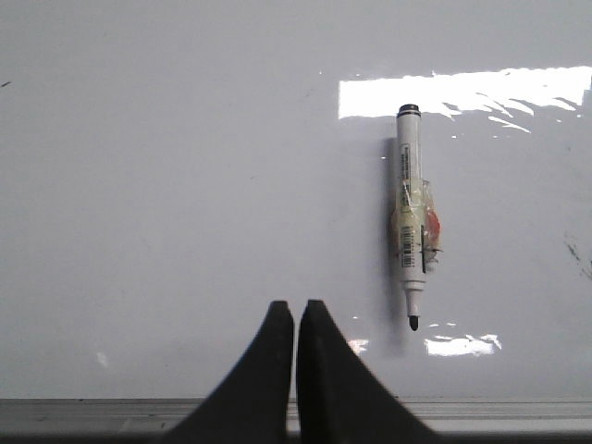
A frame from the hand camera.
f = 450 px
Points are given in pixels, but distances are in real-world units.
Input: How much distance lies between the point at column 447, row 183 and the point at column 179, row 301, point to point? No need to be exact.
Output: 18 centimeters
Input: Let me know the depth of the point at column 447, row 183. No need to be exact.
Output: 30 centimeters
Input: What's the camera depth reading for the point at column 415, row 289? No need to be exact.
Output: 25 centimeters
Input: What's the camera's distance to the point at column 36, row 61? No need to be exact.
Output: 32 centimeters
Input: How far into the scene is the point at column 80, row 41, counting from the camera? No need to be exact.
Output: 33 centimeters
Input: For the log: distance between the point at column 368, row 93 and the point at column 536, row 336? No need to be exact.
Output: 19 centimeters
